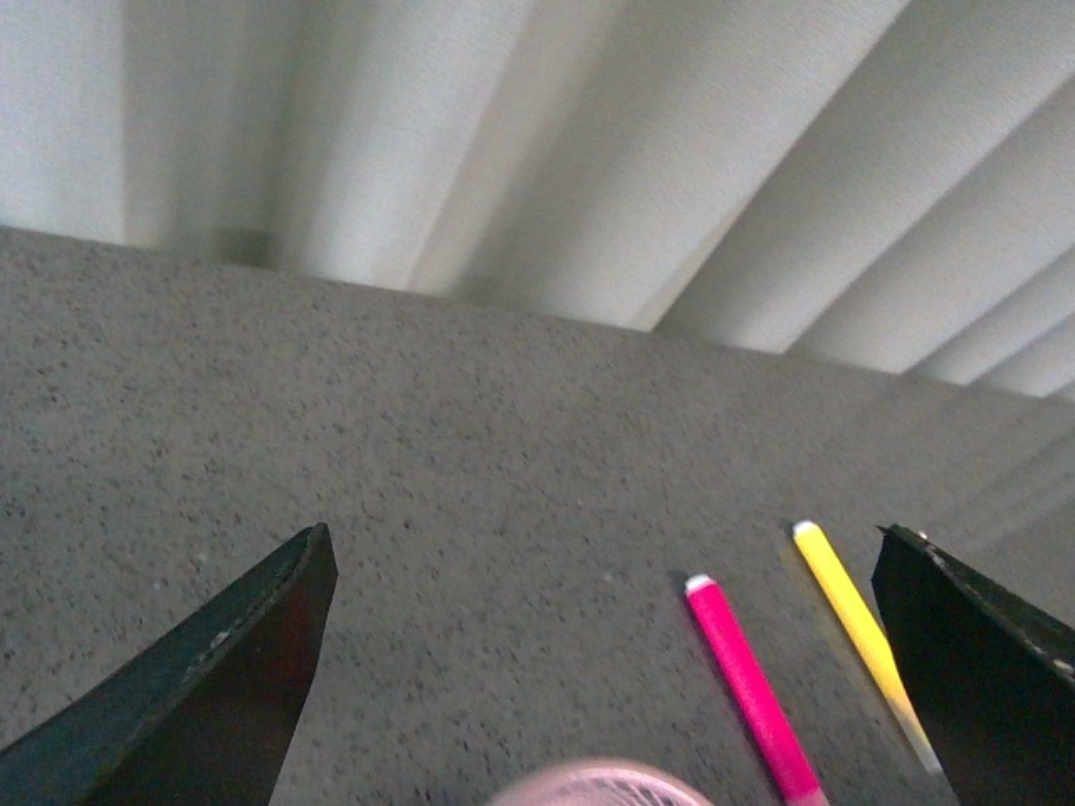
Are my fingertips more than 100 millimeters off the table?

Yes.

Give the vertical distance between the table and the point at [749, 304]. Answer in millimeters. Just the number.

32

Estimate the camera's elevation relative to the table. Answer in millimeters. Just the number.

238

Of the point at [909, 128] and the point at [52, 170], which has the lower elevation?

point at [52, 170]

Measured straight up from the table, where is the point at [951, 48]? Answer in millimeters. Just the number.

223

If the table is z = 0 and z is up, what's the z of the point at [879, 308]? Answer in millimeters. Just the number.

56

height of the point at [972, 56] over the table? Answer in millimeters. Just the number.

225

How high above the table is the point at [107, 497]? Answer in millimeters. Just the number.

0

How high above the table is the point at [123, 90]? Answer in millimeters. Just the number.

80

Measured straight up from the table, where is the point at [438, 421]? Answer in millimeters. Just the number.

0

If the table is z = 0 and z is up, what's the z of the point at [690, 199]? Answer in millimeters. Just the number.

104

